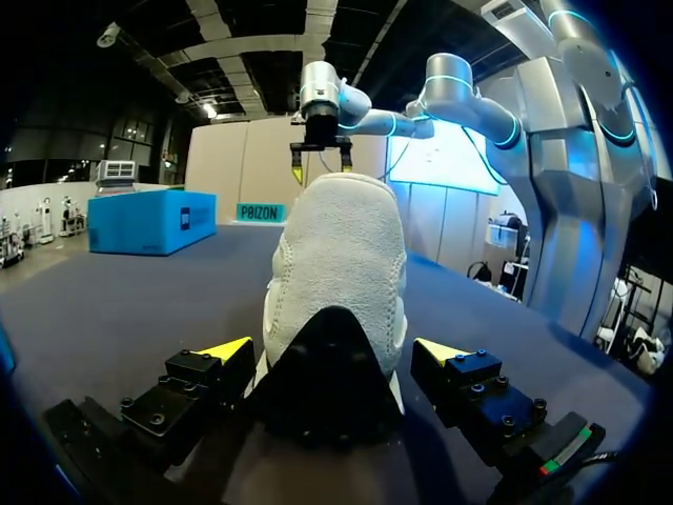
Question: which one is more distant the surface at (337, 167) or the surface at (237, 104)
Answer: the surface at (237, 104)

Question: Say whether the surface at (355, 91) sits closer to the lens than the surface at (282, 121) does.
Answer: yes

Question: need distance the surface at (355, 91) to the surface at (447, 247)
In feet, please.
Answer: 7.7 feet

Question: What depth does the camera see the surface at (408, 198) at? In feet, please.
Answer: 7.2 feet

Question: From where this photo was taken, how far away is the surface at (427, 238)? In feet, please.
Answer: 7.8 feet

